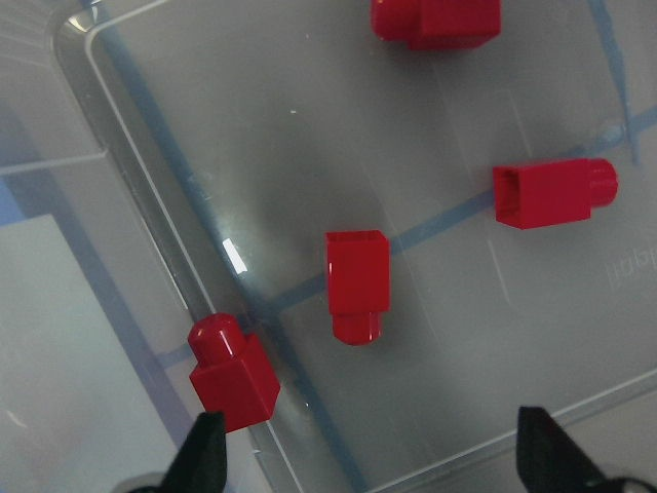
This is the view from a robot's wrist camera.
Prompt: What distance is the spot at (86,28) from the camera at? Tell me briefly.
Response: The estimated depth of the spot at (86,28) from the camera is 240 mm.

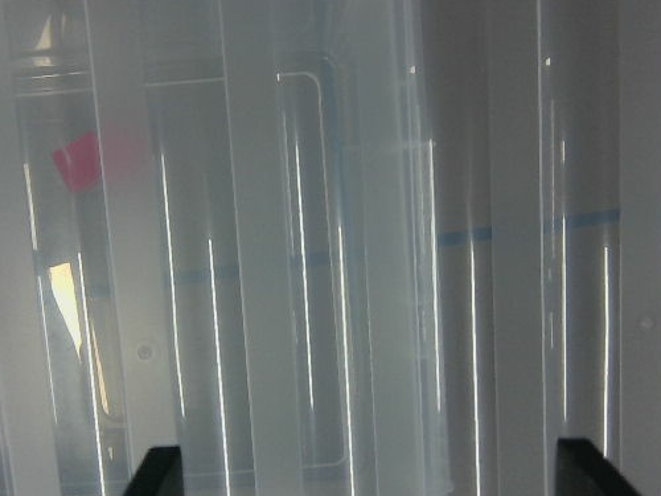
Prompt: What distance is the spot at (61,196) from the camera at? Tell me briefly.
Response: The estimated depth of the spot at (61,196) from the camera is 320 mm.

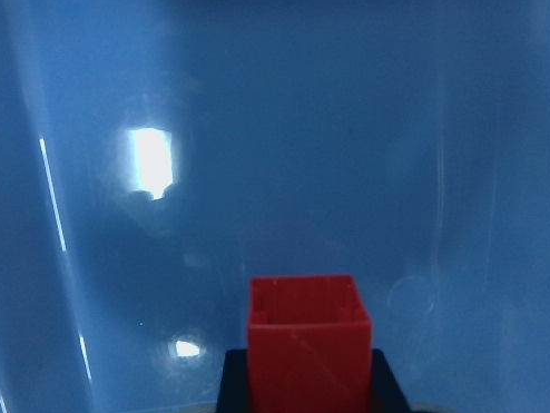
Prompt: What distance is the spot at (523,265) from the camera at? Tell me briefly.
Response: The estimated depth of the spot at (523,265) from the camera is 174 mm.

